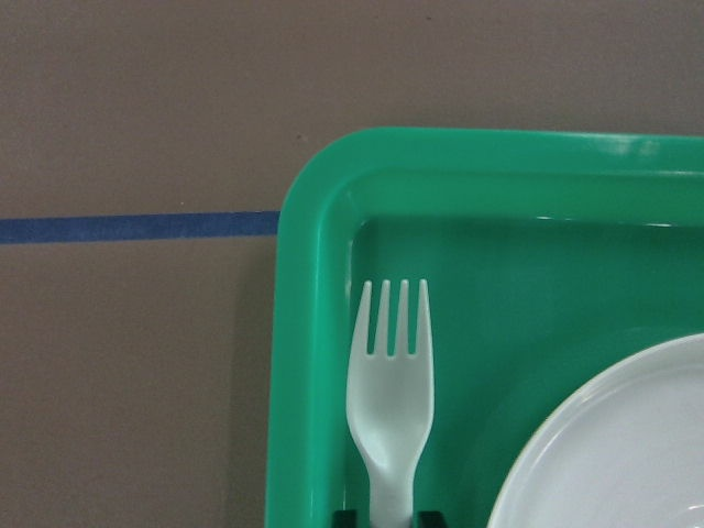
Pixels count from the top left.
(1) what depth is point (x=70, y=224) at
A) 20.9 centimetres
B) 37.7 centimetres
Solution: A
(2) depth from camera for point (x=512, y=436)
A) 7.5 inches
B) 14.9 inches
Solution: A
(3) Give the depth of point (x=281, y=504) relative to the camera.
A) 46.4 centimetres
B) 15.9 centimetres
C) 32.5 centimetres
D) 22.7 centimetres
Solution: B
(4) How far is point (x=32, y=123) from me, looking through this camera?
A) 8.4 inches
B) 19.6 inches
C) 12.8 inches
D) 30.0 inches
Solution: A
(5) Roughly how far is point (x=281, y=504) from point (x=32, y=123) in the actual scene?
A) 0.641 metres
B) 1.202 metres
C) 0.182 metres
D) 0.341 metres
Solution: C
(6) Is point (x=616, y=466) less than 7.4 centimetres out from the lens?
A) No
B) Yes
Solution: A
